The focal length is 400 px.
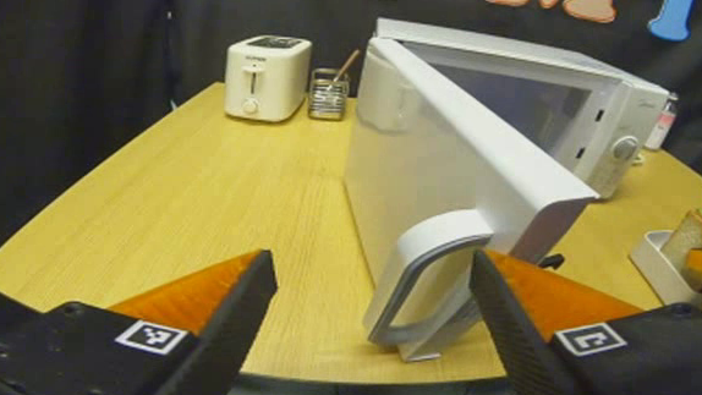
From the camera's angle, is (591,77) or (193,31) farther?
(193,31)

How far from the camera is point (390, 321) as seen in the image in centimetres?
25.4

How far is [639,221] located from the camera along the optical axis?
496 millimetres

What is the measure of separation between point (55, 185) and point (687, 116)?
1545 mm

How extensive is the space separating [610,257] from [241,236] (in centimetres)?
45.4

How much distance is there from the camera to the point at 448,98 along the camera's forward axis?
0.767 ft

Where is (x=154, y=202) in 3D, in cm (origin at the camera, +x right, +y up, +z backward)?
(-23.3, -1.8, -42.8)

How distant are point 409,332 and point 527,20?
0.784 meters

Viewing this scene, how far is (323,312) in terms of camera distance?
0.341m

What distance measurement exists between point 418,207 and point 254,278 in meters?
0.154

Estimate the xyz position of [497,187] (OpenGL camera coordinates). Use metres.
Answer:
(0.066, 0.003, -0.170)

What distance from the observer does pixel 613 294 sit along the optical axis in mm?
368

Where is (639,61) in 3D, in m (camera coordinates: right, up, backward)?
(0.750, 0.354, -0.752)

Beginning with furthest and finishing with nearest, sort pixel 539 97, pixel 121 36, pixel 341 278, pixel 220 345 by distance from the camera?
pixel 121 36, pixel 539 97, pixel 341 278, pixel 220 345

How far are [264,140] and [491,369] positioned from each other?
50.6cm

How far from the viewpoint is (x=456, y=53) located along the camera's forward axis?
0.398 m

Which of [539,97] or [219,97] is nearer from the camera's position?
[539,97]

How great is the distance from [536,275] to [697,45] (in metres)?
1.111

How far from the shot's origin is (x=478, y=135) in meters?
0.193

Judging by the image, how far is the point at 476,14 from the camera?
71.4 cm

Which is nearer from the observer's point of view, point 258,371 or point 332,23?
point 258,371

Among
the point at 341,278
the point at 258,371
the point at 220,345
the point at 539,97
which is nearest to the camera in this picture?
the point at 220,345

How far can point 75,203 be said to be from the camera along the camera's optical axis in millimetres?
384
